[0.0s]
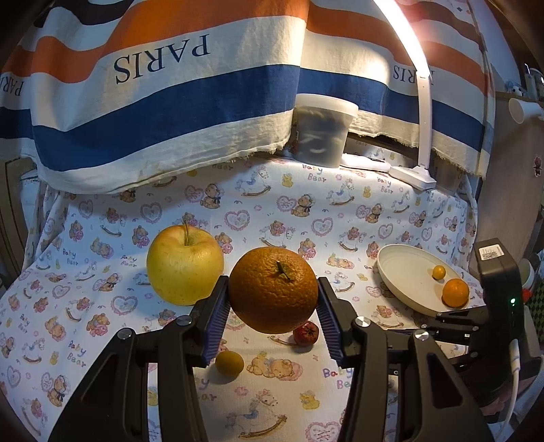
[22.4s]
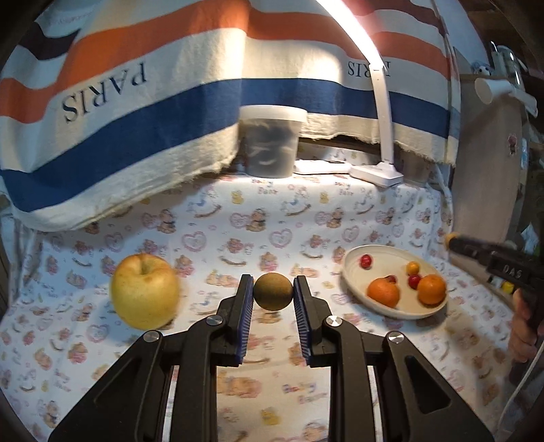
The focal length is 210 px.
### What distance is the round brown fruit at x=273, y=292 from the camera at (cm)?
11.0

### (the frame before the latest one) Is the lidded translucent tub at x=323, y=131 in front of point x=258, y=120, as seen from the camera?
No

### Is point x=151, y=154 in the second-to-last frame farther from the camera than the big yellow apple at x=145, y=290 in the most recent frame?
Yes

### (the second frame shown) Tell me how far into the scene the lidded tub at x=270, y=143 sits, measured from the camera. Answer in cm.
27.9

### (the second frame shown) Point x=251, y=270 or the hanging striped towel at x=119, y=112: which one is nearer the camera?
hanging striped towel at x=119, y=112

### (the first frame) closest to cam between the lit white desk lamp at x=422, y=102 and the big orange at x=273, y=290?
big orange

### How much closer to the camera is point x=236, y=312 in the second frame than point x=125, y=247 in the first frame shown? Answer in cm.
18.3

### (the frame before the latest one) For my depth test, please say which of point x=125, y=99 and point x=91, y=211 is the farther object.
point x=91, y=211

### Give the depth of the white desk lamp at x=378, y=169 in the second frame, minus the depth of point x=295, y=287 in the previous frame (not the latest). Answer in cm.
26.8

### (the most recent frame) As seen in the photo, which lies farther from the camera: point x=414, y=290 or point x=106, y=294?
point x=414, y=290

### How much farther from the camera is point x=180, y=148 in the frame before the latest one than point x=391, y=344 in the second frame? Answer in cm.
14.9

